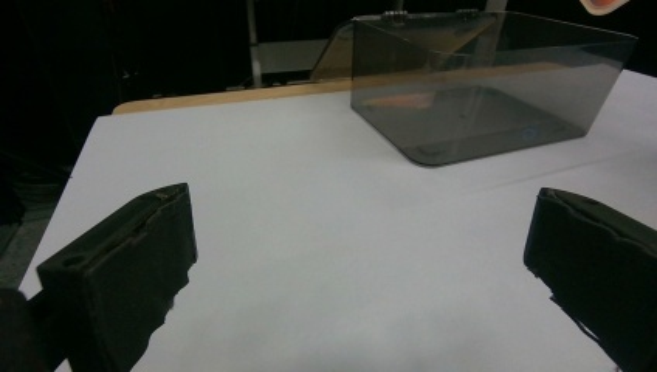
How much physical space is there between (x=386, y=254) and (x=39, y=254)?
222 mm

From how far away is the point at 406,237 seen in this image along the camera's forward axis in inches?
9.07

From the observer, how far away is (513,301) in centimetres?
19.0

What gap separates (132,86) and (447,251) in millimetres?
1812

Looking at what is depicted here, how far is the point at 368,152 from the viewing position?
32.3cm

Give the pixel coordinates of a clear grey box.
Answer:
[485, 86]

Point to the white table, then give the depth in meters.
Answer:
(310, 225), 0.238 meters

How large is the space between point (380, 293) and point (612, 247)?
14.2 centimetres

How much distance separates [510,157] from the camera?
32.2 centimetres

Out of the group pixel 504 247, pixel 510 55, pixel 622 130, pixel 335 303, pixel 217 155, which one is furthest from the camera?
pixel 622 130

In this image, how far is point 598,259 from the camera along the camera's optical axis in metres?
0.06

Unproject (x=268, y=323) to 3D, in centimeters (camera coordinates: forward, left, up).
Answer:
(17.7, 3.1, -7.2)

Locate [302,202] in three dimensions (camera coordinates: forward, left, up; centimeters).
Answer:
(26.0, 2.0, -1.2)

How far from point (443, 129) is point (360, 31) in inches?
5.77

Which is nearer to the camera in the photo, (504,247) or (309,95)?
(504,247)

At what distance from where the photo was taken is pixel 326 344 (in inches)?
6.60

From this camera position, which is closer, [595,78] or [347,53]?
[595,78]

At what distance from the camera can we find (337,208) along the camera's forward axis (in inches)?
10.03

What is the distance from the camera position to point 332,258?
0.21 meters
